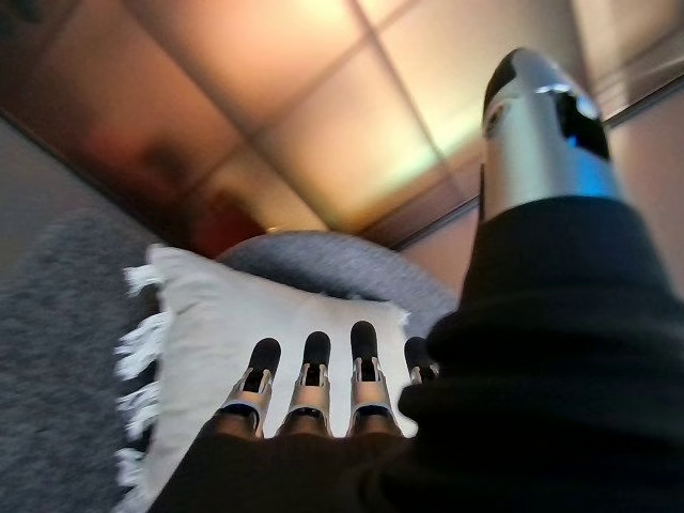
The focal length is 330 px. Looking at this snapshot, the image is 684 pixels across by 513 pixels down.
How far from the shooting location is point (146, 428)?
36.8 centimetres

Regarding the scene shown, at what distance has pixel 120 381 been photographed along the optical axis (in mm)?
382

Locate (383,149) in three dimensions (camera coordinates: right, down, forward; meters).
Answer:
(0.130, -0.359, 1.041)

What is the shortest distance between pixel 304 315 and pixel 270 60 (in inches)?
30.08

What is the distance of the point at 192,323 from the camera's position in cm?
34.2

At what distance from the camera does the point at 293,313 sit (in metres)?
0.383

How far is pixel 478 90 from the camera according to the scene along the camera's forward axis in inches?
37.88

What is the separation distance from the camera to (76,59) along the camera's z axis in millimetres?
810

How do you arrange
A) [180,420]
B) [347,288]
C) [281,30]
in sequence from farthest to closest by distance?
[281,30] > [347,288] > [180,420]

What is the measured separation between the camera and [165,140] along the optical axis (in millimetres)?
954

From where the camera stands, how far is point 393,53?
88.2cm

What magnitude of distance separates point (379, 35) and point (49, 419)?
983 mm

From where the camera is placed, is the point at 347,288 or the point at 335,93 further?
the point at 335,93

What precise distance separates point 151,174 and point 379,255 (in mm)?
820

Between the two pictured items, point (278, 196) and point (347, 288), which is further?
point (278, 196)

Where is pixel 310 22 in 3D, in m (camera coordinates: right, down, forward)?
(-0.077, -0.593, 0.819)

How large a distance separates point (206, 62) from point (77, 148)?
0.457m

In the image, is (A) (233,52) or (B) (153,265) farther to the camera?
(A) (233,52)

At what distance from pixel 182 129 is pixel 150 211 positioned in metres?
0.309

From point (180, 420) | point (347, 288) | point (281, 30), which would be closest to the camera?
point (180, 420)

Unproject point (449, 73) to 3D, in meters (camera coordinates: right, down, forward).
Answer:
(0.298, -0.528, 0.925)

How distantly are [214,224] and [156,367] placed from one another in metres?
0.821

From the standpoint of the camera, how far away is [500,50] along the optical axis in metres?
0.906
